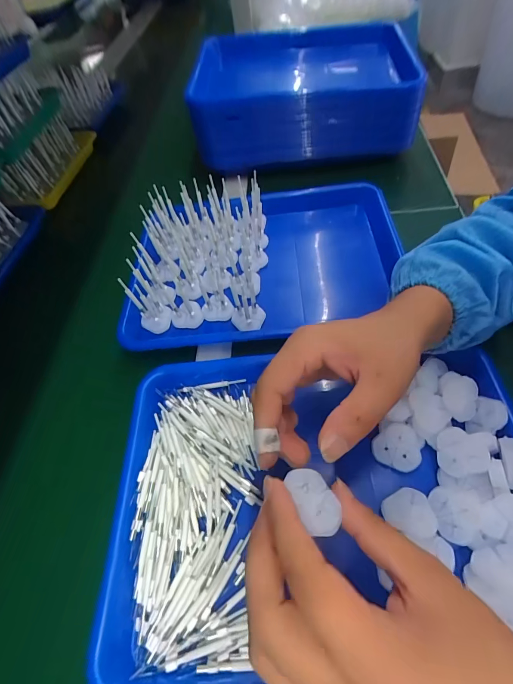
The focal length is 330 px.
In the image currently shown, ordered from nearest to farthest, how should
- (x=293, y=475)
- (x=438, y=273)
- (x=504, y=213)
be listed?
(x=293, y=475) < (x=438, y=273) < (x=504, y=213)

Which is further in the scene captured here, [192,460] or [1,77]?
[1,77]

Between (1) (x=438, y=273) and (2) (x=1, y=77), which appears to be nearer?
(1) (x=438, y=273)

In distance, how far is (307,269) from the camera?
0.429m

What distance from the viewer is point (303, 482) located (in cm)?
19.7

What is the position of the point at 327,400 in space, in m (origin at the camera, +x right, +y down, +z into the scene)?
(0.063, 0.052, 0.299)

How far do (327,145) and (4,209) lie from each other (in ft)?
1.635

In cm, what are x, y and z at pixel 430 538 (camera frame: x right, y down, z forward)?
(12.6, 14.2, 24.2)

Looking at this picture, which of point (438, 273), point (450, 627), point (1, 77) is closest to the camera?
point (450, 627)

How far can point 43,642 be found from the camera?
1.810 ft

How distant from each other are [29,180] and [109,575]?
604mm

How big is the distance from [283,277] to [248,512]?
0.885 feet

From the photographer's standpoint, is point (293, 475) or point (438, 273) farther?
point (438, 273)

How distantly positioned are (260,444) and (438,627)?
11.4 cm

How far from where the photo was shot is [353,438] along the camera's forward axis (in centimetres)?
19.0

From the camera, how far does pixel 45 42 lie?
46.85 inches

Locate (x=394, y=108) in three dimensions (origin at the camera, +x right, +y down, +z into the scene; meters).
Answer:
(0.195, -0.328, 0.470)

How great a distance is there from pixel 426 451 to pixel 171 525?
218 mm

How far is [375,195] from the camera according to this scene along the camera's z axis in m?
0.462

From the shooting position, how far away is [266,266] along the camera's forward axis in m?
0.430

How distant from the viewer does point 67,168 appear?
62.1 cm

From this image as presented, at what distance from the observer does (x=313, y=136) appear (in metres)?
0.488

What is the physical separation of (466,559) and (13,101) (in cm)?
81.5
